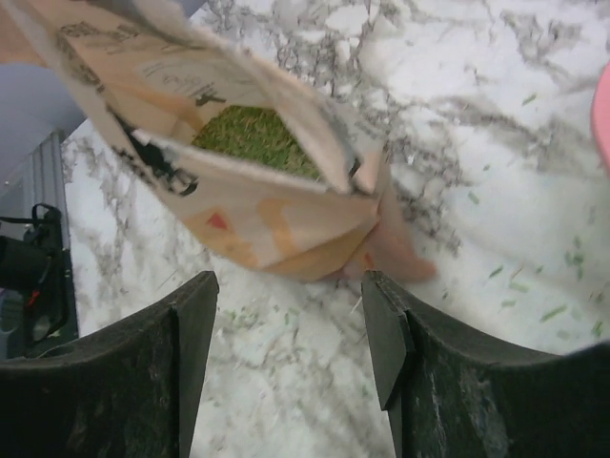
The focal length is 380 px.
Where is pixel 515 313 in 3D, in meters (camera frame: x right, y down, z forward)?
(0.131, 0.052, 0.233)

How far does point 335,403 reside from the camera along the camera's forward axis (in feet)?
0.870

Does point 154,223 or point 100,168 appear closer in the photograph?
point 154,223

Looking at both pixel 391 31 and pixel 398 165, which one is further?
pixel 391 31

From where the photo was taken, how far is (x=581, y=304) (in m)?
0.219

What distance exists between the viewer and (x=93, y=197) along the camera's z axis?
52.0 cm

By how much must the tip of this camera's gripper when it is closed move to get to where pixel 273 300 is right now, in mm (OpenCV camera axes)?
(-22, 41, 172)

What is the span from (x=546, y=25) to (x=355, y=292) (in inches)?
10.20

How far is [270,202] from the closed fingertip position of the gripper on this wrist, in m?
0.042

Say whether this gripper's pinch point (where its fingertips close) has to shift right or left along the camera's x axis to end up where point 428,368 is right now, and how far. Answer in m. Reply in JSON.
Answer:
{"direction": "right", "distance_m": 0.032}

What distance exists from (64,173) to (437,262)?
588 mm

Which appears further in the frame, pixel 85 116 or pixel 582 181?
pixel 85 116

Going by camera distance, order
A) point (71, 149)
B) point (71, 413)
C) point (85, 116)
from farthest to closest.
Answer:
point (85, 116)
point (71, 149)
point (71, 413)

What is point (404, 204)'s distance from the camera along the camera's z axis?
0.295 m

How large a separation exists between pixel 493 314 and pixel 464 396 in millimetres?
204

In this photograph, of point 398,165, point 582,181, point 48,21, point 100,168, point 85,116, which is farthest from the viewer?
point 85,116

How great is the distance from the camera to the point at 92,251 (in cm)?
47.4

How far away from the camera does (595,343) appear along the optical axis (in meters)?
0.211

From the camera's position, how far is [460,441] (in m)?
0.067

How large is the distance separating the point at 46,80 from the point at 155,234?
38.7 centimetres

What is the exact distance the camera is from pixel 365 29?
0.387 meters

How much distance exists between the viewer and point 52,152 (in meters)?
0.633

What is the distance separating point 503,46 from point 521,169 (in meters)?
0.116

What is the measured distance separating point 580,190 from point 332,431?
0.231 m

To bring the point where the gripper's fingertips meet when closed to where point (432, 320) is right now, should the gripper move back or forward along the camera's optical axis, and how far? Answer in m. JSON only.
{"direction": "back", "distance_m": 0.056}

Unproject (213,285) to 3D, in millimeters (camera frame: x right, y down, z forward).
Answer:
(-36, 21, 142)

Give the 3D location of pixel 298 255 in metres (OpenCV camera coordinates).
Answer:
(-0.004, 0.014, 0.212)
